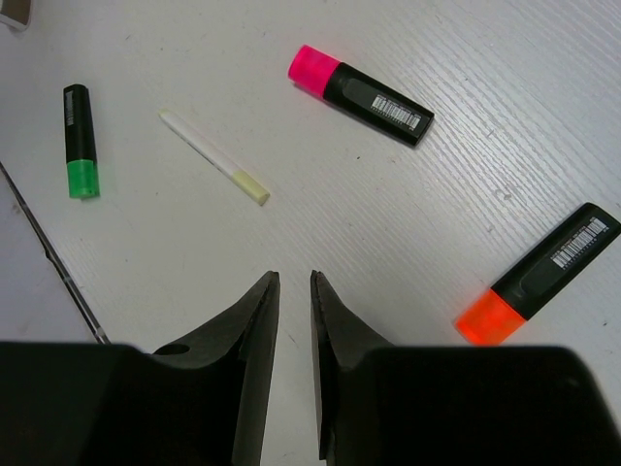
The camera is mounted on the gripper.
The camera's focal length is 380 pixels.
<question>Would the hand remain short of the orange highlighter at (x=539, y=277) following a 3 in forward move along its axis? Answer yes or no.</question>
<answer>No.</answer>
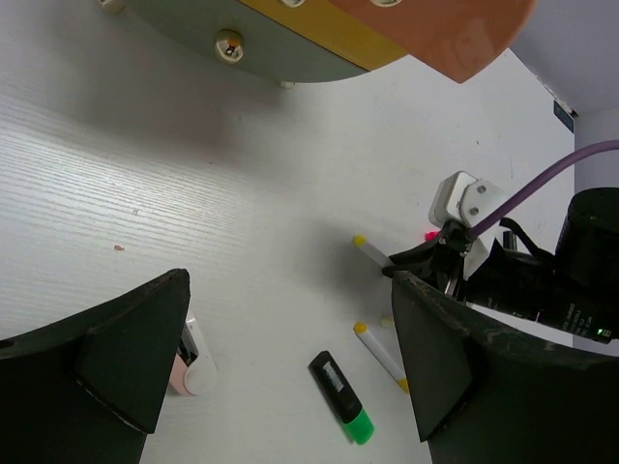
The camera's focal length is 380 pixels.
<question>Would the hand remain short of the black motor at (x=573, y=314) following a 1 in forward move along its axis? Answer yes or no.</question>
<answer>Yes.</answer>
